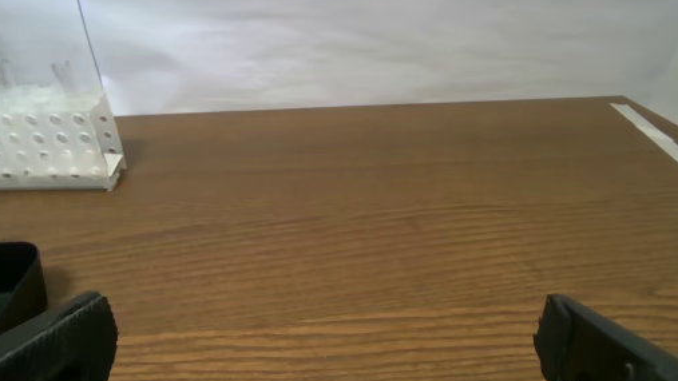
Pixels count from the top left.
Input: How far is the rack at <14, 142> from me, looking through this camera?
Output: about 40.2 cm
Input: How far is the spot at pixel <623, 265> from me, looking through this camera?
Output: about 37.2 cm
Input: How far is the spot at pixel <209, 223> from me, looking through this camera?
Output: about 40.1 cm
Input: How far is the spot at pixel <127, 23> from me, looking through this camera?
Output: about 52.7 cm
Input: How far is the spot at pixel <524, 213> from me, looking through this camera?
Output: about 42.9 cm
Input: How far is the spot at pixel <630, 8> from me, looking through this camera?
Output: about 61.0 cm
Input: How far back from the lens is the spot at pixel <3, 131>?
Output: about 39.5 cm
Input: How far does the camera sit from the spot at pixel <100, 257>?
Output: about 35.8 cm
